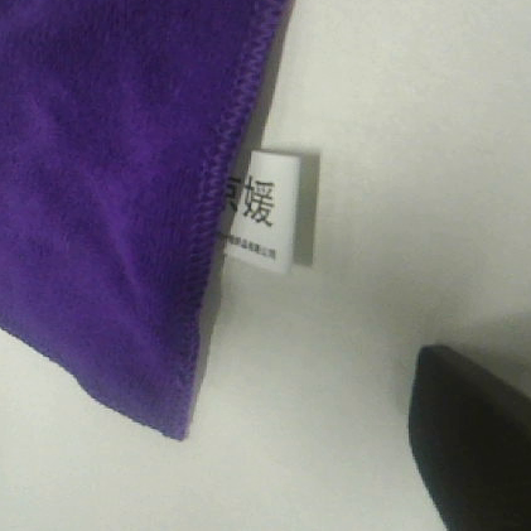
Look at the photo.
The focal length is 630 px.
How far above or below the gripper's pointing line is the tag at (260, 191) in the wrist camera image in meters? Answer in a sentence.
Move 0.034 m up.
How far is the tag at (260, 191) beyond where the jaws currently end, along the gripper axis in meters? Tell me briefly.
0.023 m more.
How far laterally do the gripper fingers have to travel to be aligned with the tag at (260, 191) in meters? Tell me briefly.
Probably 0.013 m to the right.
